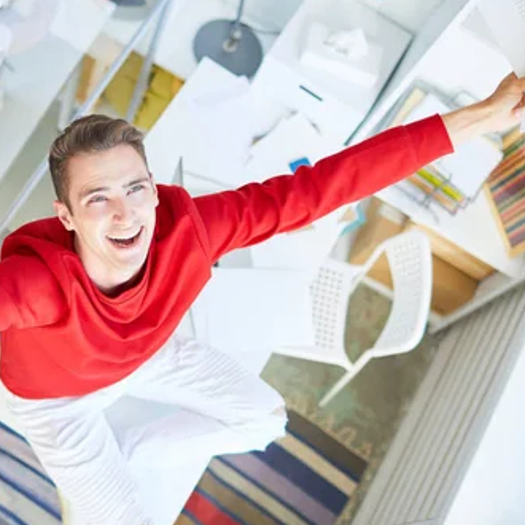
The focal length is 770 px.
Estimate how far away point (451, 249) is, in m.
2.740
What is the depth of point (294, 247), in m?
2.191
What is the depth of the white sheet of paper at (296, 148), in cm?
227.1
